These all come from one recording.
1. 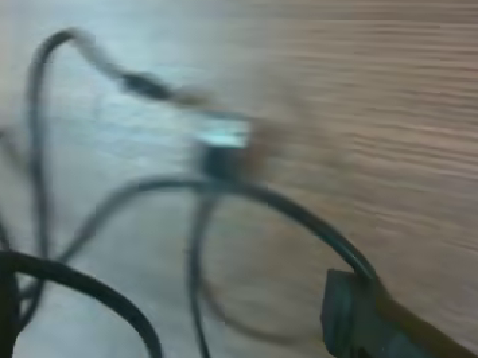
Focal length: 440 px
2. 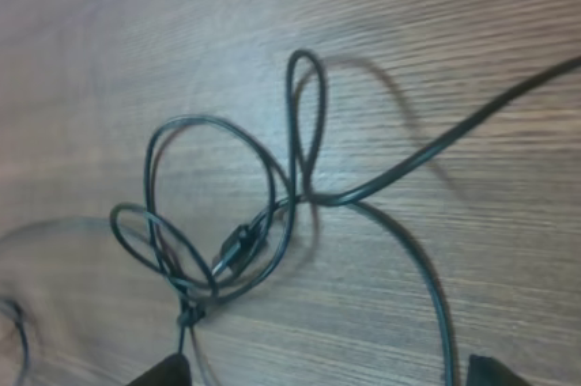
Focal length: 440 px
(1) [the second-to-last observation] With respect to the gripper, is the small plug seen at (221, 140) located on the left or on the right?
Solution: right
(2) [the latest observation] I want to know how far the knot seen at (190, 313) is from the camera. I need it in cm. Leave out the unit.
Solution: 25.4
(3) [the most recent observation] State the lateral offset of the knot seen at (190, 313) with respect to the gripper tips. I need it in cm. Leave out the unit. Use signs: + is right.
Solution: -8.4
